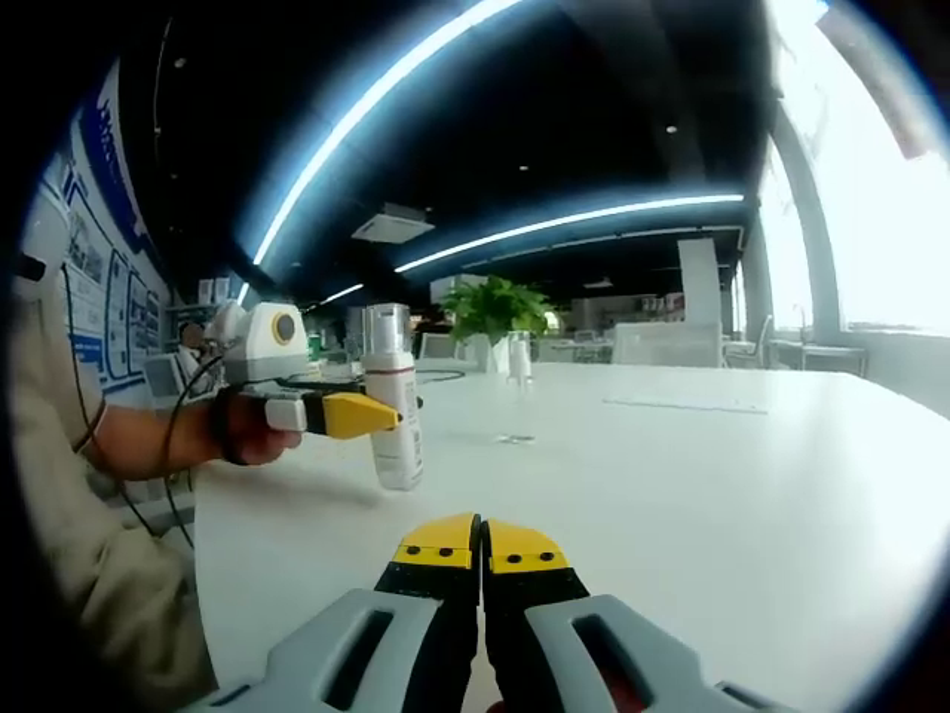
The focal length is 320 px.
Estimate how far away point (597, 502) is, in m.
0.20
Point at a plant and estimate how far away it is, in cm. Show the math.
Position in the image: (493, 308)
Opposite edges: (490, 276), (503, 336)
Span in the image = sqrt((503 - 490)**2 + (336 - 276)**2) = 61 px
True span ~ 19.5 cm
Depth = focal length * true span / span in the image = 320 * 19.5 / 61 = 102.3 cm
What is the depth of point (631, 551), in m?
0.14
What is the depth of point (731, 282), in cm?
404.8
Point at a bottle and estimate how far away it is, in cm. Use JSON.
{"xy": [388, 360], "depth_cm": 18.8}
